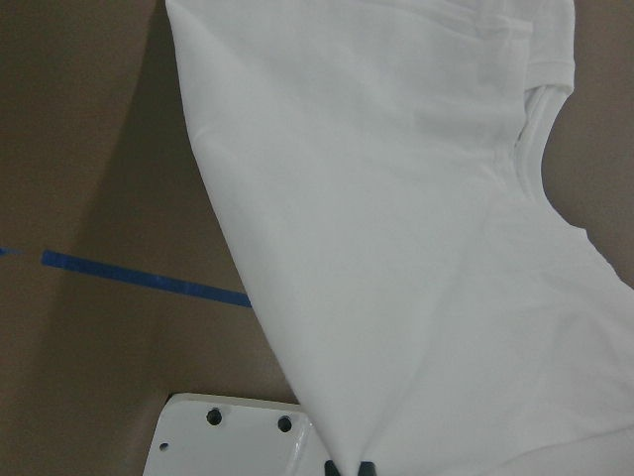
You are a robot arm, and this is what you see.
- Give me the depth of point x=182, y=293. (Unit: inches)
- 13.1in
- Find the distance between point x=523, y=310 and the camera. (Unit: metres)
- 0.392m
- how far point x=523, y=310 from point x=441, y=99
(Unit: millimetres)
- 190mm
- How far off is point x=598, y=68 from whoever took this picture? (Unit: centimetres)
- 44.4cm
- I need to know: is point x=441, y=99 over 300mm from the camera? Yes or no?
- yes
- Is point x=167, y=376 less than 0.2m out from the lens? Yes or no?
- no
